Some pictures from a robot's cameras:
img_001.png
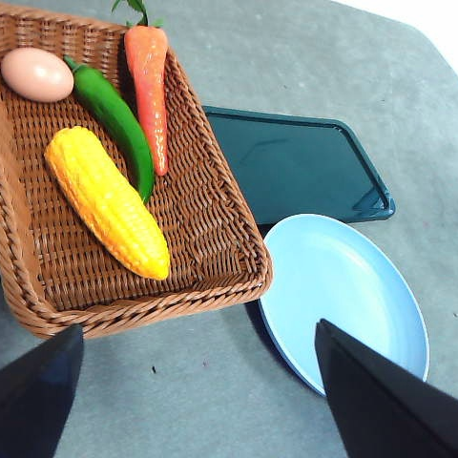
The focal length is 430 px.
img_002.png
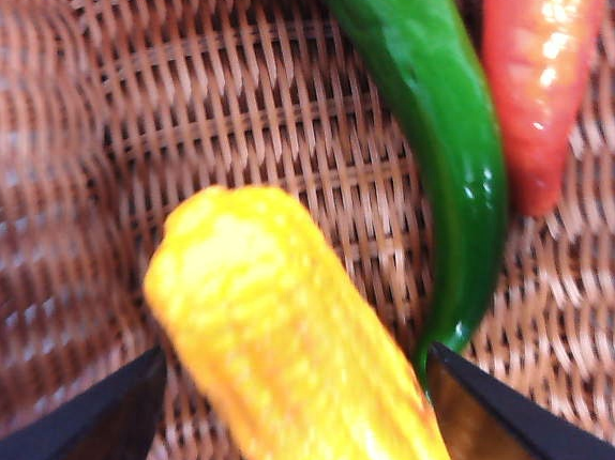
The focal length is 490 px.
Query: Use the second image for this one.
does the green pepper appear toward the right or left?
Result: right
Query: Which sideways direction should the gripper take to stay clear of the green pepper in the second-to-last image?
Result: right
